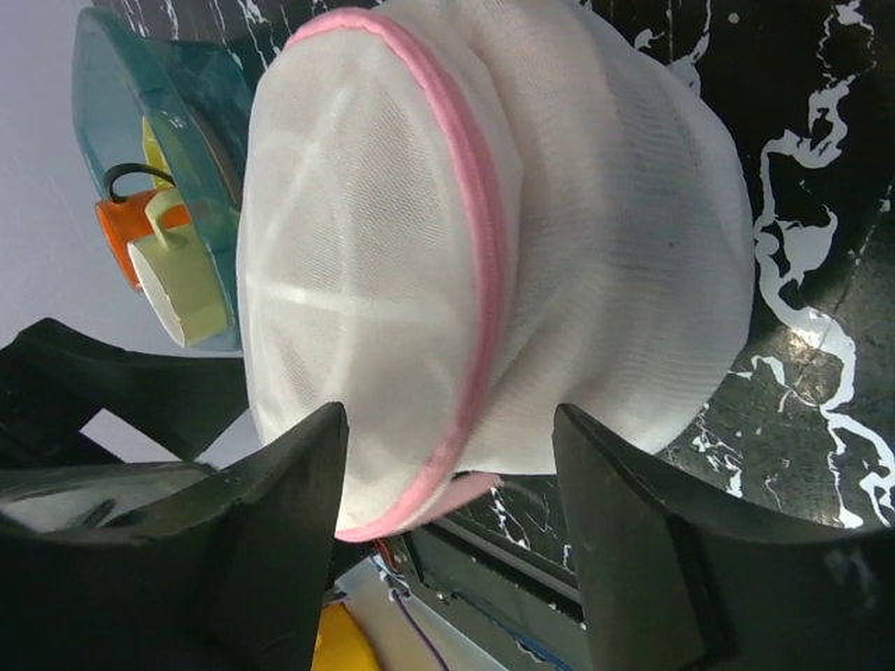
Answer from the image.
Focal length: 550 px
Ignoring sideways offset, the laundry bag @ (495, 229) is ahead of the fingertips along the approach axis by 1 centimeter.
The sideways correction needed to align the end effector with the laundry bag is 1 centimeter to the right.
